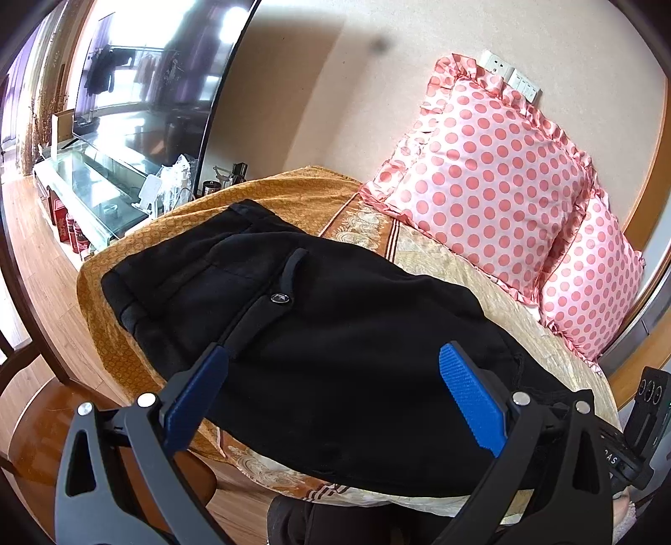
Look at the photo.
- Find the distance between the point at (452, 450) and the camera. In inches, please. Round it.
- about 6 in
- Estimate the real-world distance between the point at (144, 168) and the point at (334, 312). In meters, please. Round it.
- about 0.84 m
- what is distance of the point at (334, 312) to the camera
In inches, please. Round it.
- about 8 in
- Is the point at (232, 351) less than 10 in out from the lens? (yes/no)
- yes
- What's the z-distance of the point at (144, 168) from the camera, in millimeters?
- about 628 mm
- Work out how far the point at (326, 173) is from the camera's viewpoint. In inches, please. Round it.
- about 23 in
